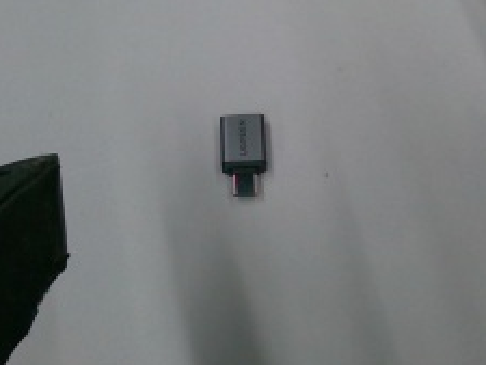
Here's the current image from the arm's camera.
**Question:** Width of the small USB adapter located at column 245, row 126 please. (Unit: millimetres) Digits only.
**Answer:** 14

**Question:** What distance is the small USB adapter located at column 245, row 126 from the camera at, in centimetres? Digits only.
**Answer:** 15.4

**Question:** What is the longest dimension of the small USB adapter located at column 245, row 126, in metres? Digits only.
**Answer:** 0.026

